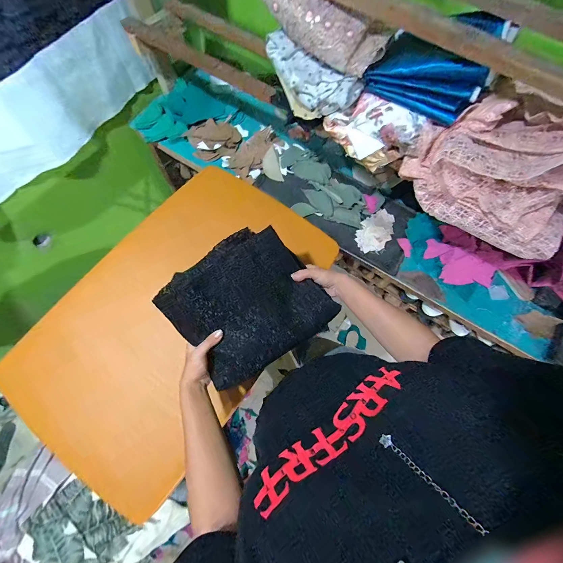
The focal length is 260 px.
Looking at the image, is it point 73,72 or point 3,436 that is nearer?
point 73,72

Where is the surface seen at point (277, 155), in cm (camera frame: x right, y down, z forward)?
(-1.4, -42.1, 86.6)

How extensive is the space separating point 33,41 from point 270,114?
2.109 feet

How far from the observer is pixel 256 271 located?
0.478 metres

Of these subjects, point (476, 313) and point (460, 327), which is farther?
point (460, 327)

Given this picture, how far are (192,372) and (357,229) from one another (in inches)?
24.48

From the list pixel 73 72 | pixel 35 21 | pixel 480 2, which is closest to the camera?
pixel 480 2

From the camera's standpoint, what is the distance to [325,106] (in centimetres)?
55.4

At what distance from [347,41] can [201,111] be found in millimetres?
621

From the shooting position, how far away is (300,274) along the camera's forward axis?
0.499 m

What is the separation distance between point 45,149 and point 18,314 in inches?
28.41

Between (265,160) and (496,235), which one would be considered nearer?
(496,235)

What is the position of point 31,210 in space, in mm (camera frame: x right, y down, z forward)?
(-857, -243, 890)

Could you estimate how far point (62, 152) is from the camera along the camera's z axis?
0.850 m

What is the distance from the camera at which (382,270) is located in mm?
794

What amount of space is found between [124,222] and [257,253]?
3.505 feet

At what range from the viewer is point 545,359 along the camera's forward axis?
71.2 cm

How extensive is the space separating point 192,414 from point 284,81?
0.673 meters

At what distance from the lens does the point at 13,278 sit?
1.017 meters

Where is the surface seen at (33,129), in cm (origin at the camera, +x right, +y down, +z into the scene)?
(-71.6, -44.0, 74.9)

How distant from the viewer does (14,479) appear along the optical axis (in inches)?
23.50

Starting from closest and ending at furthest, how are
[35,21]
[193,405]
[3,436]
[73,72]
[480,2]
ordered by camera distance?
[193,405]
[480,2]
[35,21]
[73,72]
[3,436]

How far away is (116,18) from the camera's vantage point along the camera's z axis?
2.409 feet
